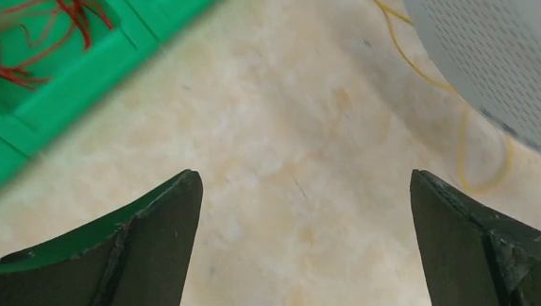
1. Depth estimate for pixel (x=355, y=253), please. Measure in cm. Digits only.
29.7
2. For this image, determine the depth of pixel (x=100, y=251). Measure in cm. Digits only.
8.4
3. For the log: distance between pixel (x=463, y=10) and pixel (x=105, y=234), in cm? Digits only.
16.2
